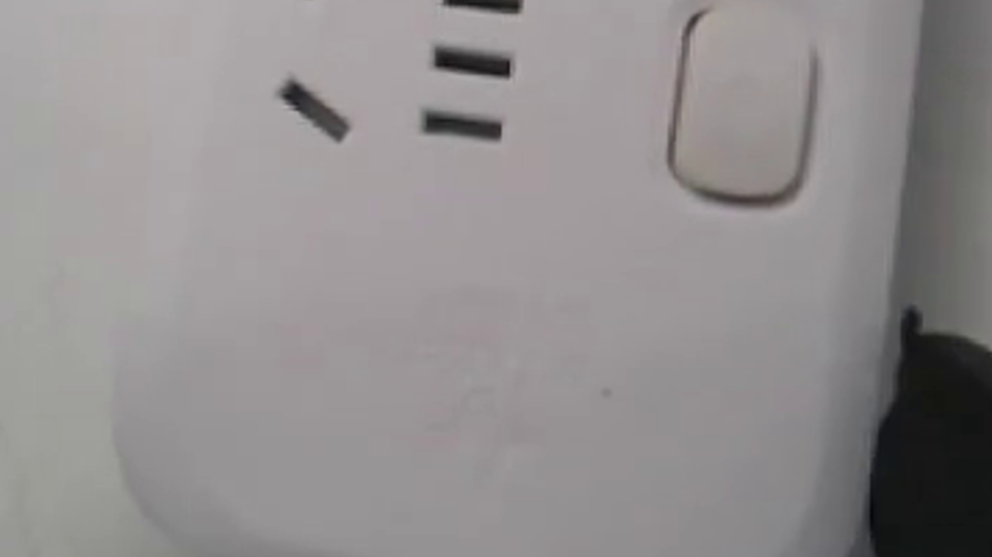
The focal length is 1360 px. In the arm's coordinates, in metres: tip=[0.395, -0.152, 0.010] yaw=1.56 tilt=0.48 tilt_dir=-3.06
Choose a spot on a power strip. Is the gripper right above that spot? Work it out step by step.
Power strip: pixel (508, 328)
Going straight down, the gripper lands at: (427, 490)
Offset right in the image ≈ 0.007 m
Offset up in the image ≈ 0.014 m
Image right, in the arm's axes = (cos(yaw), sin(yaw)) = (cos(1.56), sin(1.56)) = (0.011, 1.000)
Image up, in the arm's axes = (-sin(yaw), cos(yaw)) = (-1.000, 0.011)
Move = offset right · image right + offset up · image up = 0.007 · (0.011, 1.000) + 0.014 · (-1.000, 0.011) = (-0.014, 0.007) m
New position = tip + move = (0.395, -0.152) + (-0.014, 0.007) = (0.381, -0.145) m
Distance to move = √((-0.014)² + 0.007²) = 0.016 m
Lined up (within 0.02 m)? 0.016 < 0.02, so yes
